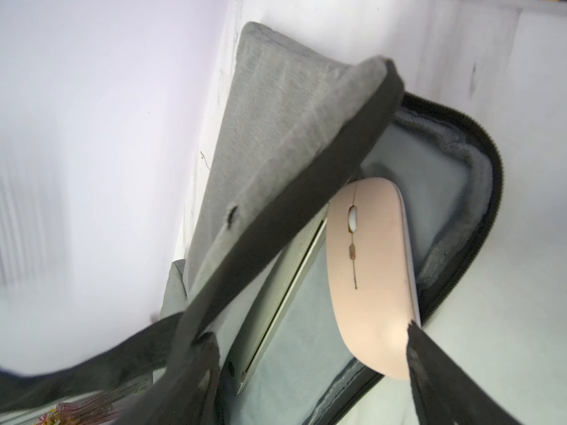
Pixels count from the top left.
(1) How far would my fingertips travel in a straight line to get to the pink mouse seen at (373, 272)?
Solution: 0.056 metres
